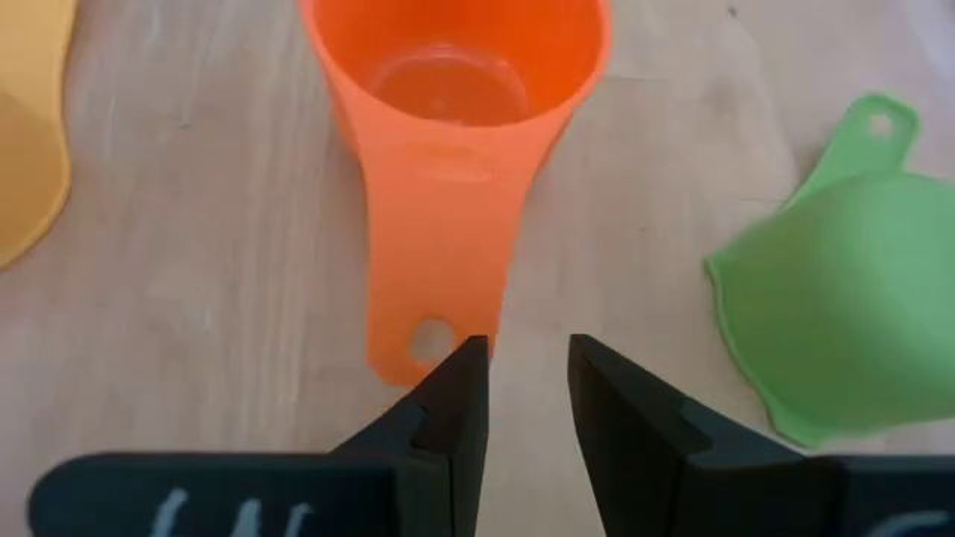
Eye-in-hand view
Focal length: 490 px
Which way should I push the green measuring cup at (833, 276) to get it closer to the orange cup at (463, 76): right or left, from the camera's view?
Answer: left
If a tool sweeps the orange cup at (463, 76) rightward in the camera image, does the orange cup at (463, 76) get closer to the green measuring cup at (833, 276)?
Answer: yes
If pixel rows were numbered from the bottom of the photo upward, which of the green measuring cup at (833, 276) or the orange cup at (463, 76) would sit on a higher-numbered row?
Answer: the orange cup
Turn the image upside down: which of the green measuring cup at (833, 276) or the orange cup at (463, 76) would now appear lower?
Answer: the orange cup
